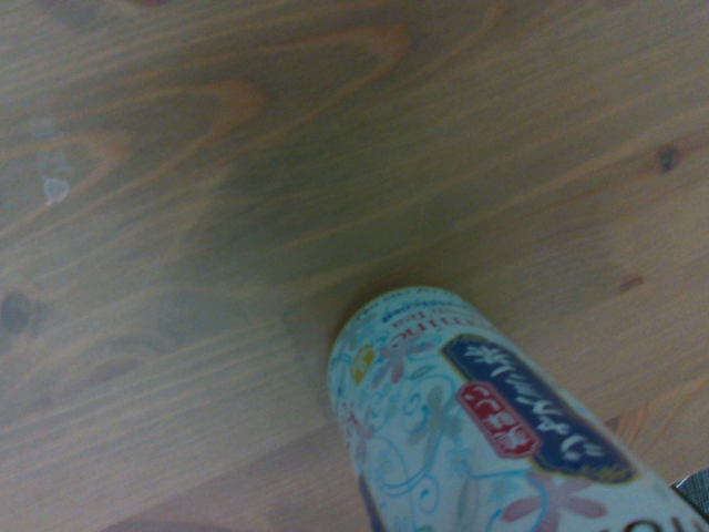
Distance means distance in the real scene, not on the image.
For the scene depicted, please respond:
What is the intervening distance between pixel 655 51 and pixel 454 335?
0.122m

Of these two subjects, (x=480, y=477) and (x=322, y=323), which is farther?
(x=322, y=323)

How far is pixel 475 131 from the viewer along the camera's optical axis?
21.4cm

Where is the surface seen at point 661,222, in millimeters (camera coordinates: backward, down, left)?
(-237, -13, -107)

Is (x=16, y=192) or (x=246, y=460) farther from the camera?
(x=246, y=460)

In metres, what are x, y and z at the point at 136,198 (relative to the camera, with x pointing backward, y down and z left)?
(-0.196, -0.018, 0.064)

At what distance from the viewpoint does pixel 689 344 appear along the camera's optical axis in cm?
25.2

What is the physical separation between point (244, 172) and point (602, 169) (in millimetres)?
119

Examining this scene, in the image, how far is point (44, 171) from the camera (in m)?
0.189

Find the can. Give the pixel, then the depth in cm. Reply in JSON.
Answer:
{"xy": [475, 432], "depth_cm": 13.9}

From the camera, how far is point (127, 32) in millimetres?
186

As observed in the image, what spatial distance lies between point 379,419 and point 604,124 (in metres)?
0.127

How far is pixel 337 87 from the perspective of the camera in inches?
7.94

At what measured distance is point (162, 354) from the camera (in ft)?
0.683

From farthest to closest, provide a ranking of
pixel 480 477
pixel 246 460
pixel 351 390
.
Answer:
1. pixel 246 460
2. pixel 351 390
3. pixel 480 477

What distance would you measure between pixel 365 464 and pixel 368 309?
57 mm

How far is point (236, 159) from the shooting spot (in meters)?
0.200

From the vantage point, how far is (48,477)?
20.9 cm
